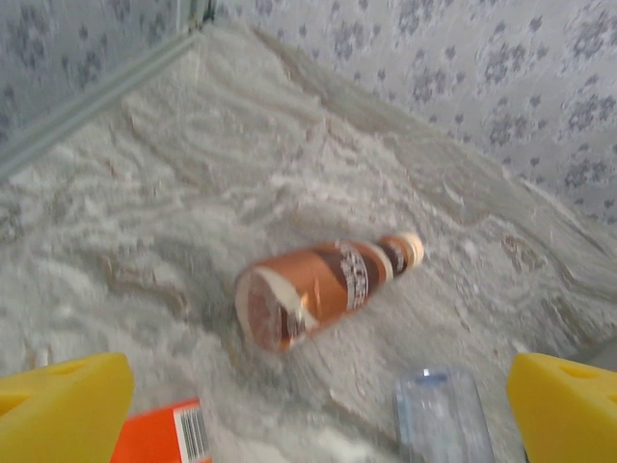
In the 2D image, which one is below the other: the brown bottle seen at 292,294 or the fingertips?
The fingertips
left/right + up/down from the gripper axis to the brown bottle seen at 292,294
Left by 1.5 cm; down by 5.7 cm
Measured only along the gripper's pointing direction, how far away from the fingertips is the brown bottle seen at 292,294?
11.6 cm
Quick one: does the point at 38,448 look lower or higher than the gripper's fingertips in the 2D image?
Lower
